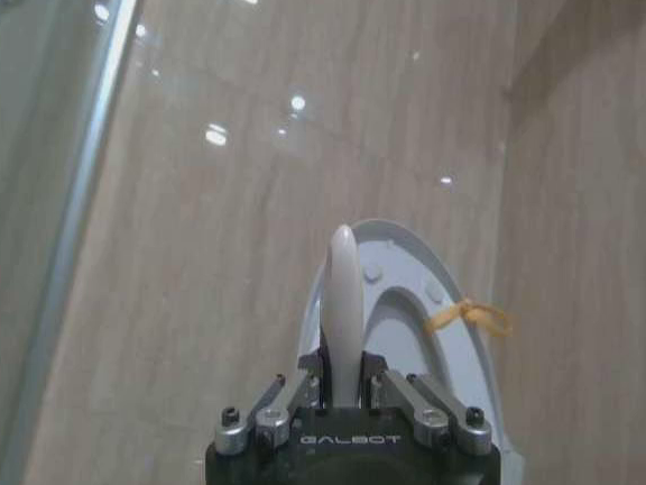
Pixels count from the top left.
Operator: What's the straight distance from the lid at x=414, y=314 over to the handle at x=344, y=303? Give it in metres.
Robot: About 0.527 m, straight-line.
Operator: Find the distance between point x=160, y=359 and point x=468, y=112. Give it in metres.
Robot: My estimate is 0.982 m.
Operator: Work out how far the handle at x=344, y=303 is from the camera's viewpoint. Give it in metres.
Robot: The handle at x=344, y=303 sits about 0.169 m away.
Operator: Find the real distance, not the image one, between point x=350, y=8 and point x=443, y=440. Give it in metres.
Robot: Around 1.028 m.
